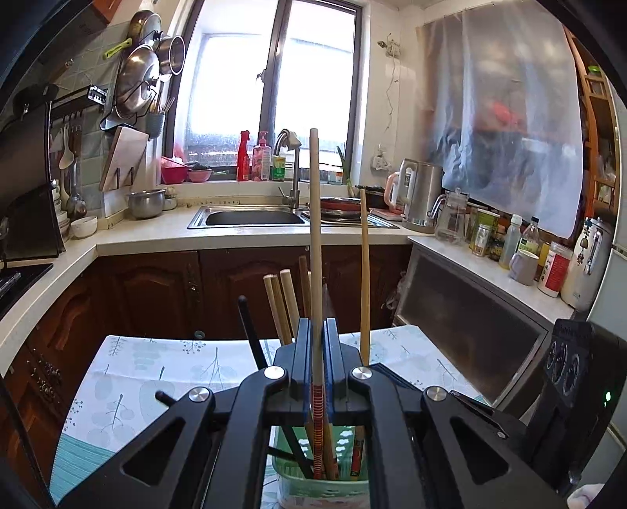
The spot at pixel (327, 243) — depth? Tell me briefly.
=> Its depth is about 79.5 centimetres.
How far does the spot at pixel (310, 103) lie from the point of view of this shot? Tell me briefly.
=> 126.8 centimetres, roughly.
For this photo, is the spot at pixel (381, 358) or the spot at pixel (194, 130) closer to the camera? Tell me briefly.
=> The spot at pixel (381, 358).
Tell me how far into the scene the spot at pixel (266, 96) sits, measured from the camera. Tell me briefly.
=> I'd estimate 117.7 centimetres.
How far is it from the spot at pixel (168, 159) over to the spot at pixel (194, 130)? Tell me briefly.
=> Approximately 28.6 centimetres.
Can you tell me which is farther away, the spot at pixel (149, 235) or the spot at pixel (168, 159)? Tell me briefly.
=> Looks like the spot at pixel (168, 159).
How far apart, point to point, are the spot at pixel (149, 235) and the spot at pixel (310, 103)? Tell me briefly.
=> Looks like 122.8 centimetres.
